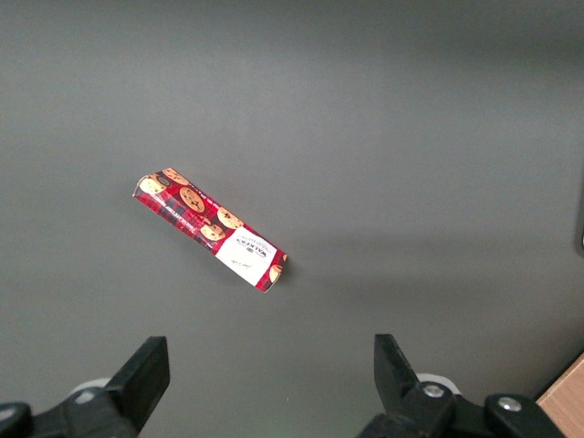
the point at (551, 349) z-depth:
24.8 inches
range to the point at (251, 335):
24.1 inches
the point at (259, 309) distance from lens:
23.7 inches
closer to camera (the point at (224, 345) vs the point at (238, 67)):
The point at (238, 67)
